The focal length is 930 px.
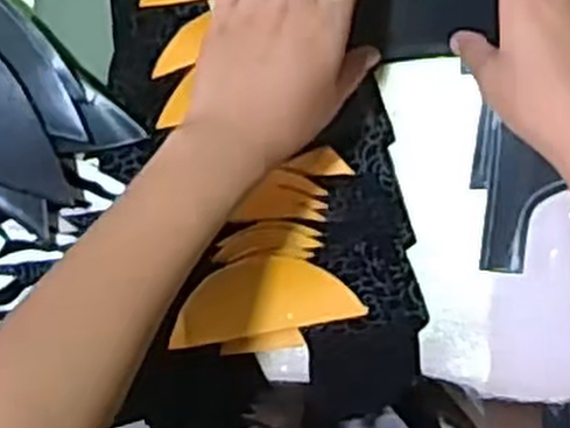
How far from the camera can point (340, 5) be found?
459mm

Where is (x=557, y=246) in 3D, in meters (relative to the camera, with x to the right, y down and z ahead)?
(0.153, 0.019, 0.528)

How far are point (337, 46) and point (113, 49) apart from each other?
0.446 ft

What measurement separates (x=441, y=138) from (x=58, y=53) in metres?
0.216

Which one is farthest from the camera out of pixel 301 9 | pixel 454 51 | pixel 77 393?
pixel 454 51

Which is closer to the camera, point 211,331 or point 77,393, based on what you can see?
point 77,393

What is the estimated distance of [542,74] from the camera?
1.441ft

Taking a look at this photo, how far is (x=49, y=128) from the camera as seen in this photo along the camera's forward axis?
513 millimetres

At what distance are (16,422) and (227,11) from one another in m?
0.228

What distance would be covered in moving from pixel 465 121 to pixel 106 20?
0.205 meters

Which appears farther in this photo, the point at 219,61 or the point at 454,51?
the point at 454,51

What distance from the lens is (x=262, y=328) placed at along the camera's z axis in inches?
20.95

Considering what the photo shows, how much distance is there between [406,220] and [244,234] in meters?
0.094

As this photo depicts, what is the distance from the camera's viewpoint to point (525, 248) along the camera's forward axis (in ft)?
1.743

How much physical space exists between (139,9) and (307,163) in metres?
0.125

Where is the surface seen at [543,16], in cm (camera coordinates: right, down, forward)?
(11.7, -8.8, 43.6)

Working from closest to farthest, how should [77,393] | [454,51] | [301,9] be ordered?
1. [77,393]
2. [301,9]
3. [454,51]

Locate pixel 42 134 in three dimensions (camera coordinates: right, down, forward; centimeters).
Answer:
(-13.2, -4.3, 51.3)

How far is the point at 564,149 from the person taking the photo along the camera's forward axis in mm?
434

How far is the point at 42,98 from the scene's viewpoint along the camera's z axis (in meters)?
0.510

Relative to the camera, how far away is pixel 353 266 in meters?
0.529

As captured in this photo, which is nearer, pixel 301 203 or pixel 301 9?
pixel 301 9

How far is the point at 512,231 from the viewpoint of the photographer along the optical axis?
1.722 ft
